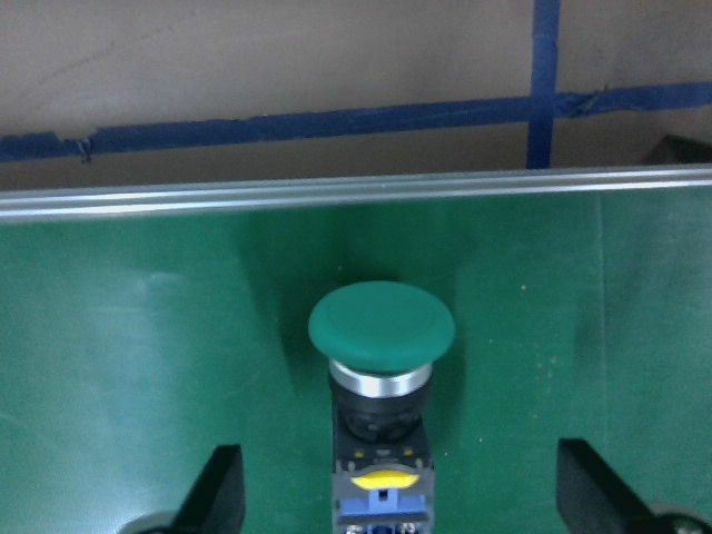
The spot at (293, 514) appears at a camera distance of 7 inches.
The spot at (166, 425) appears at a camera distance of 7 inches.
The spot at (606, 314) appears at a camera distance of 6 inches.
